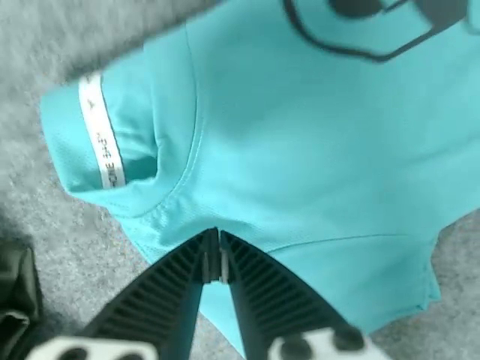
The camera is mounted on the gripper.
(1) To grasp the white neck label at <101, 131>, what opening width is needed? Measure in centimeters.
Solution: 1.1 cm.
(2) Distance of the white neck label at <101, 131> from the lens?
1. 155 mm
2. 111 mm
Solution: 1
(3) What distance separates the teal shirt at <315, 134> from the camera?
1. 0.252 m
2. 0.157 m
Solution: 2
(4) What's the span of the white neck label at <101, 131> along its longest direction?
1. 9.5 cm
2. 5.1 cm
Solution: 2
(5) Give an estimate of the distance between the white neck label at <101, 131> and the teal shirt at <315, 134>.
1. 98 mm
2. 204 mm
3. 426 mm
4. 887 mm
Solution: 1
